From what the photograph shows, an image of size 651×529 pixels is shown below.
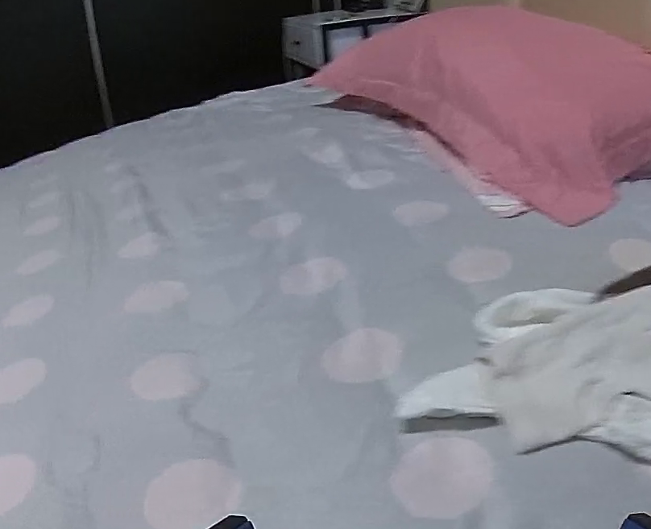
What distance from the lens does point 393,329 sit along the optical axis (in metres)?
0.531

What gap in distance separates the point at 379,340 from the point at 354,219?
0.263 metres

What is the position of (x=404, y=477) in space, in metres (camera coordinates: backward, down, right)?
(-0.377, 0.140, 0.051)

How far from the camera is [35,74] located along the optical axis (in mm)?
2130

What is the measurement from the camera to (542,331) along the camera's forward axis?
447 millimetres

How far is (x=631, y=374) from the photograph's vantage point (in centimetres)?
39.6

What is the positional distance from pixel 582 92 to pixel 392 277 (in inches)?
16.58

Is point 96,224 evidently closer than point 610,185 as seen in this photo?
No

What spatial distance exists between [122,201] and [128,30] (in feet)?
5.124

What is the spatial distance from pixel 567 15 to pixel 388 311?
931mm

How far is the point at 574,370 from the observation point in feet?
1.379

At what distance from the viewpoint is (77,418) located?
19.01 inches

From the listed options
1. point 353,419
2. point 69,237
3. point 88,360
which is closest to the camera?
point 353,419

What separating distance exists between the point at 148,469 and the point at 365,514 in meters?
0.171

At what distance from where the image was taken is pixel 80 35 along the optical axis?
212.7 centimetres

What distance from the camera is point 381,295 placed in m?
0.586

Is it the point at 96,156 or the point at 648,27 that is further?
the point at 96,156

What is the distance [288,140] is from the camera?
1097 millimetres

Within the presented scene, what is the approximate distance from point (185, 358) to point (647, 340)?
0.395 m

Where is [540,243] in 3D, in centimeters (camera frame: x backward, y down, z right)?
(-64.5, -2.8, 23.7)

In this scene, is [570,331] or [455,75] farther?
[455,75]

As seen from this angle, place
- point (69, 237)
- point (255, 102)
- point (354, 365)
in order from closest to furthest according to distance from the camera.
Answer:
point (354, 365) < point (69, 237) < point (255, 102)

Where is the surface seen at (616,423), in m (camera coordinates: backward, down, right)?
(-0.362, 0.104, 0.196)
